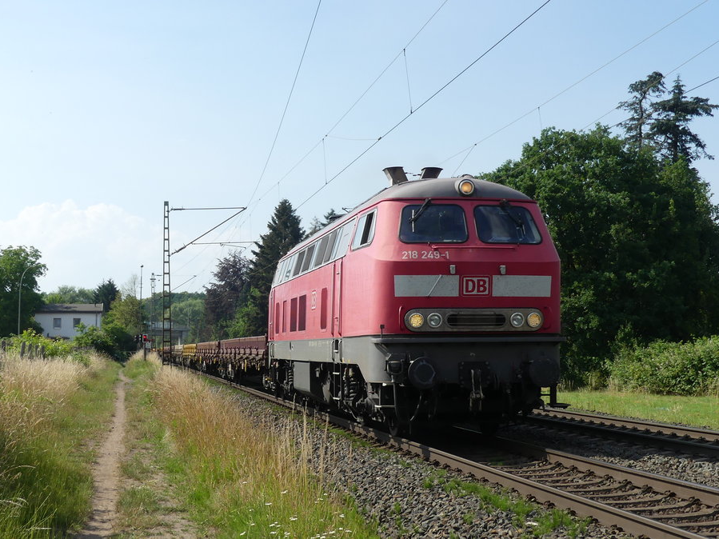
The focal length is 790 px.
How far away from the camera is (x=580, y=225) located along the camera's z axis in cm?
3322

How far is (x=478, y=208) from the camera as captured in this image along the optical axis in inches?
421

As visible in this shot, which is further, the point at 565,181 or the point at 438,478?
the point at 565,181

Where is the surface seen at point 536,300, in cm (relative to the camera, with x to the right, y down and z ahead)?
(230, 40, 1034)

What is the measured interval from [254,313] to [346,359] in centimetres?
6054

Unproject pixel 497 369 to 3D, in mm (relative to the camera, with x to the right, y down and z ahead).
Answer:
(1743, 1262, 10072)

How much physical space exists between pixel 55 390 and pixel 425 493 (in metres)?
10.1

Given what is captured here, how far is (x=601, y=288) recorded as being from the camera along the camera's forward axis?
31980 mm

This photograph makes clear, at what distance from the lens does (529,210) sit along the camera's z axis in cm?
1095

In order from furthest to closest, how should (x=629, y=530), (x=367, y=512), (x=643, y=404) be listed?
(x=643, y=404) > (x=367, y=512) > (x=629, y=530)

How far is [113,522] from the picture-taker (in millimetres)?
7558

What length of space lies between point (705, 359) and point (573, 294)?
12.4 metres

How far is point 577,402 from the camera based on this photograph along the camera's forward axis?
19089 mm

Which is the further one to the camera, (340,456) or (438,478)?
(340,456)

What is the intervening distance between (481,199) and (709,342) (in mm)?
12870

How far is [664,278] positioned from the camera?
3151 cm

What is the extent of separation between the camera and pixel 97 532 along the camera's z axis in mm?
7140

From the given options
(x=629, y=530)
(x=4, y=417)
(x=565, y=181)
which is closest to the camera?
(x=629, y=530)

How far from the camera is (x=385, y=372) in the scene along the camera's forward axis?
32.7 ft

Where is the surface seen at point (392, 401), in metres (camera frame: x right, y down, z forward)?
(0.43, 1.73, 10.44)

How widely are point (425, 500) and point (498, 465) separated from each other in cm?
199

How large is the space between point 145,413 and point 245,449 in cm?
1002
